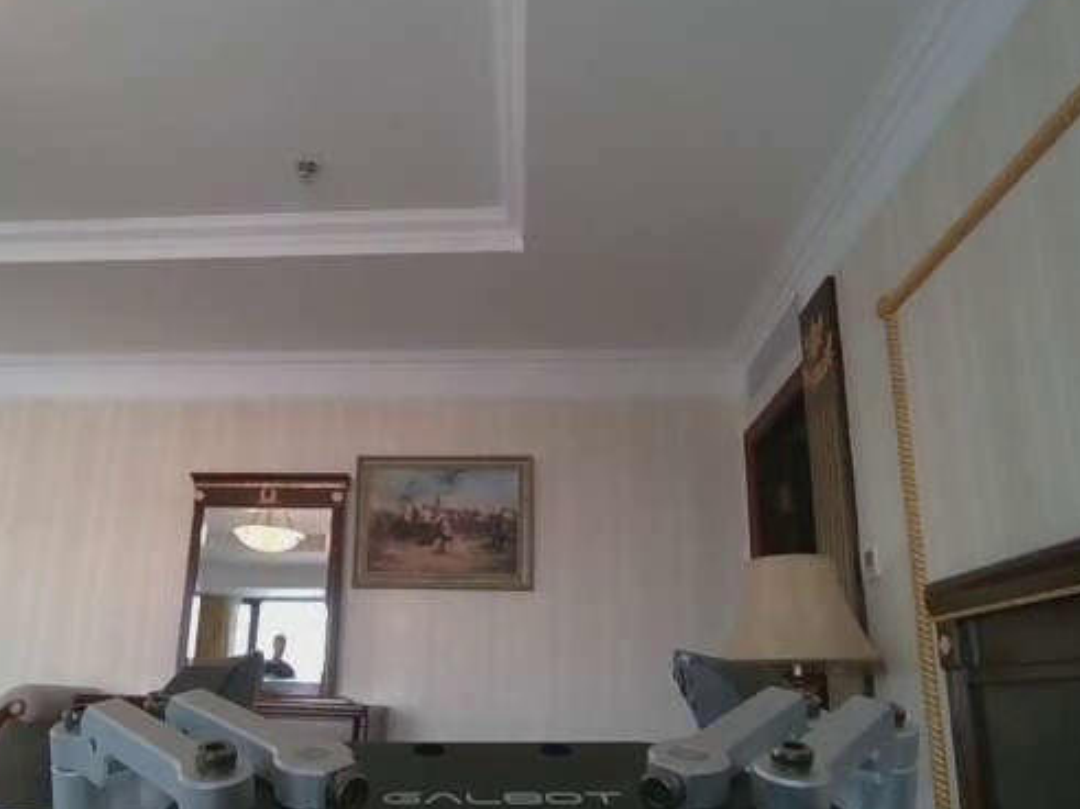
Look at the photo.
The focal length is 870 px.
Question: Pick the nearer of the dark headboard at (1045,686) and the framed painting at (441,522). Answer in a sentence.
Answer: Measured from the camera, the closer of the dark headboard at (1045,686) and the framed painting at (441,522) is the dark headboard.

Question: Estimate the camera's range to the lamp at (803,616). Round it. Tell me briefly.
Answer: The depth of the lamp at (803,616) is 7 feet.

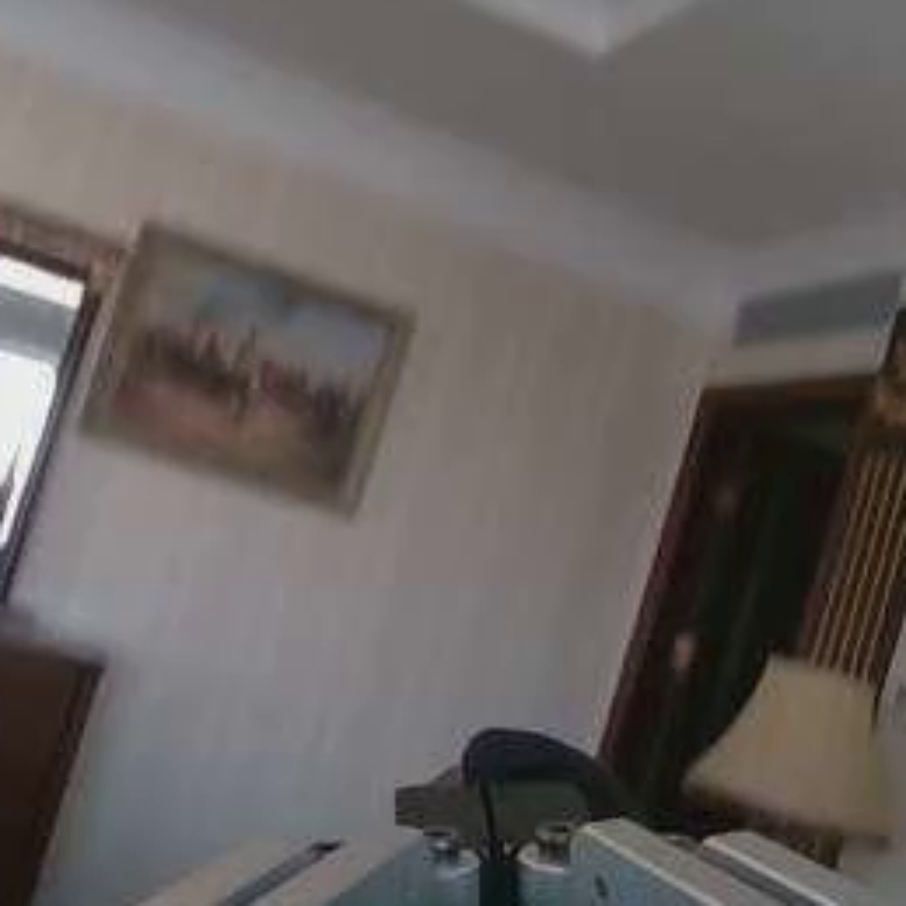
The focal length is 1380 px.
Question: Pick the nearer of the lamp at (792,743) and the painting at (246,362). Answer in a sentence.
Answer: Measured from the camera, the closer of the lamp at (792,743) and the painting at (246,362) is the lamp.

